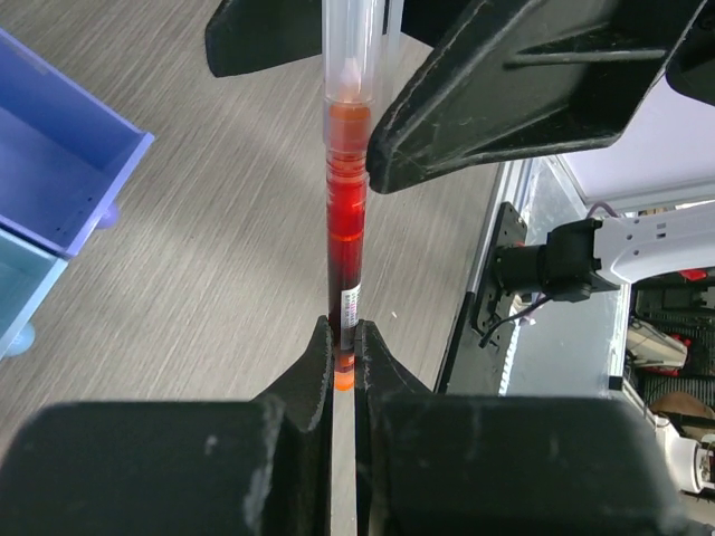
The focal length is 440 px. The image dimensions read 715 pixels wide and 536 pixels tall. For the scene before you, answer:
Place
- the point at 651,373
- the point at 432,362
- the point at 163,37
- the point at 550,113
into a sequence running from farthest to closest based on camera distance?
the point at 651,373, the point at 432,362, the point at 163,37, the point at 550,113

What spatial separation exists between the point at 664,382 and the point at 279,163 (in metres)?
3.850

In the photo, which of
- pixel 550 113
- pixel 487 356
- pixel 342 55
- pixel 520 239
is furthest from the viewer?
pixel 520 239

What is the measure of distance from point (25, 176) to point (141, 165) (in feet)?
0.215

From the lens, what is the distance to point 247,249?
34.1 centimetres

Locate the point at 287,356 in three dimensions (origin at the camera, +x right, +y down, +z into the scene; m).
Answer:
(-0.058, 0.071, 0.360)

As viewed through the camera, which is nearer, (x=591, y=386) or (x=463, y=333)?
(x=463, y=333)

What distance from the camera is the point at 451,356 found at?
0.514 m

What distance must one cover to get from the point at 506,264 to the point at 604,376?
480mm

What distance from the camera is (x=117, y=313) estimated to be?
27.5 centimetres

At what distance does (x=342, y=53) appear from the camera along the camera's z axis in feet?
0.291

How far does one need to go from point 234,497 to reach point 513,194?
0.664 meters

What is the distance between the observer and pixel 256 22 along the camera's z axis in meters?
0.115

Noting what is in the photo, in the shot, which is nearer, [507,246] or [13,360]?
[13,360]

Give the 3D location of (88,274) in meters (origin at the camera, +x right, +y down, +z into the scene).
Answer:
(-0.164, 0.002, 0.265)

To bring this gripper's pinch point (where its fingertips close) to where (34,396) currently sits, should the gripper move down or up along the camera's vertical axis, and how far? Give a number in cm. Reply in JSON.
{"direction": "down", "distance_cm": 5.3}

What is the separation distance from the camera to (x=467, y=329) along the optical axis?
0.532 metres

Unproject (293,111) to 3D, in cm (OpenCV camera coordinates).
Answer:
(-5.7, -13.9, 38.1)

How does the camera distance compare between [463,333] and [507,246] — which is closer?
[463,333]

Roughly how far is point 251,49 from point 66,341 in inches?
8.70

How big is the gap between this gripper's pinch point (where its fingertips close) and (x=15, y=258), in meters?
0.176

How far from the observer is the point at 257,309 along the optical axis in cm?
34.3

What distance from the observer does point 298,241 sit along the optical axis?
0.375 m

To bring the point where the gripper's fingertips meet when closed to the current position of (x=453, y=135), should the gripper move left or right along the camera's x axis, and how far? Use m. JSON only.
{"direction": "right", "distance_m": 0.023}

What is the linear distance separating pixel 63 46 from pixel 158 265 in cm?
14.3

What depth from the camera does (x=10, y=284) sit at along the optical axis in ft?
0.764

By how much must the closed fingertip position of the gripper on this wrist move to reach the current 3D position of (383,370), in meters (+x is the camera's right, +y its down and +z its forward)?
(0.009, 0.004, -0.053)
